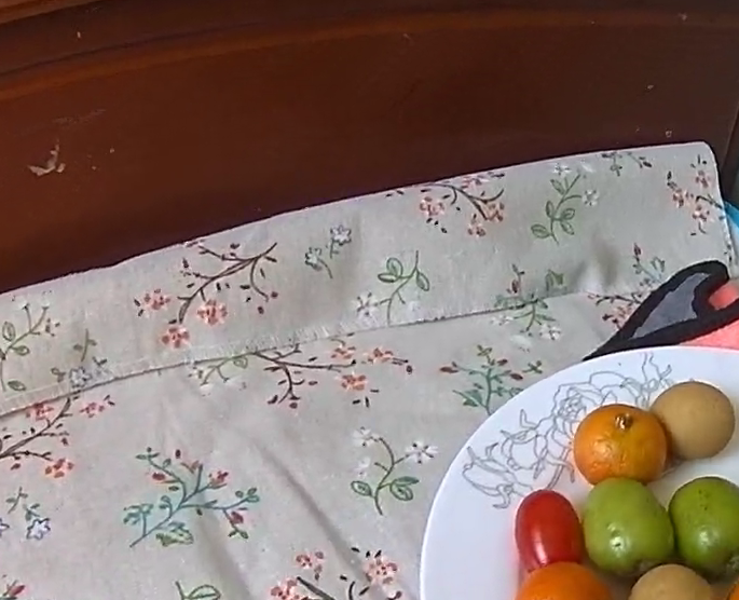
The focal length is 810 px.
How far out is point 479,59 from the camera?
35.5cm

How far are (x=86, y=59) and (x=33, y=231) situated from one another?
0.257 feet

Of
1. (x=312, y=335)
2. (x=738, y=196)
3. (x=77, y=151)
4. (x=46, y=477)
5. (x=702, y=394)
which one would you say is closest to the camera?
(x=702, y=394)

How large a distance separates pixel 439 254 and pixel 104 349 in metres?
0.149

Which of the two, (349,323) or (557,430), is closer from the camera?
(557,430)

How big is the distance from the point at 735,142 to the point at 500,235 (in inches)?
7.72

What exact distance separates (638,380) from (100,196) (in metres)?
0.232

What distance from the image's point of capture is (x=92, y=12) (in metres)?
0.283

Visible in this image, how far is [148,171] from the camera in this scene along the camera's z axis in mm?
332

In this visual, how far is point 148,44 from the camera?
30.0 centimetres

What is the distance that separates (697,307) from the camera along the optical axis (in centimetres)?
31.9

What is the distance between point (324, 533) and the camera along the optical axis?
0.257 metres

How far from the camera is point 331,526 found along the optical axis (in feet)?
0.851

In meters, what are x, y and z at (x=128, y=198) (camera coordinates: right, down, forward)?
(-0.104, -0.046, 0.336)

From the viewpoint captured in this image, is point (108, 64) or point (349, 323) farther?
point (349, 323)

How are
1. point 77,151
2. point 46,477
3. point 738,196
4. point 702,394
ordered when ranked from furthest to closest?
point 738,196 > point 77,151 > point 46,477 > point 702,394

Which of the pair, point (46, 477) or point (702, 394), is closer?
point (702, 394)

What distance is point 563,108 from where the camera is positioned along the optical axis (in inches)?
15.22

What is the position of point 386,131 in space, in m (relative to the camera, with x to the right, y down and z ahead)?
(0.006, -0.076, 0.360)

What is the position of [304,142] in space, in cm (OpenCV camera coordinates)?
(-2.9, -6.9, 35.0)

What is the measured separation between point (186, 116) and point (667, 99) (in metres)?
0.249

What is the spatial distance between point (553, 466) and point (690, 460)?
5.0cm

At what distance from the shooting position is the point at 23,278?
33.7 cm
